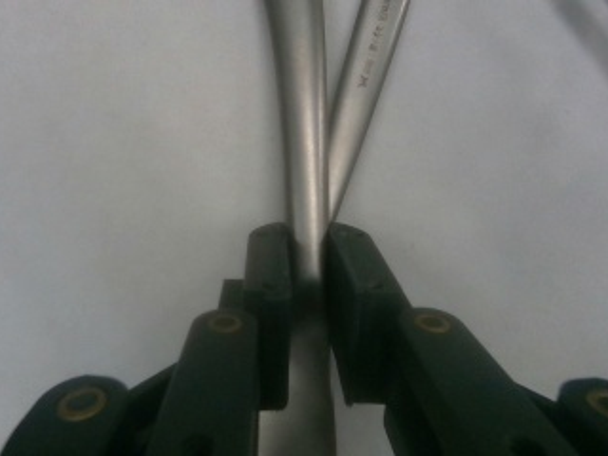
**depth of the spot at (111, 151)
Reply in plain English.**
From the viewpoint of this photo, the spot at (111, 151) is 11.6 cm away.

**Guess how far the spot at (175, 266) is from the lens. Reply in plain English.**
The camera sees the spot at (175, 266) at a depth of 11.5 cm.

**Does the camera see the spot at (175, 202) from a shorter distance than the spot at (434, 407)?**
no

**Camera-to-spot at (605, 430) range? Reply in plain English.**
In this image, the depth of the spot at (605, 430) is roughly 5.2 cm.

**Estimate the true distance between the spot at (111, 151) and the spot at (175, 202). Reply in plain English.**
Measured in 3D, the distance from the spot at (111, 151) to the spot at (175, 202) is 2.5 cm.

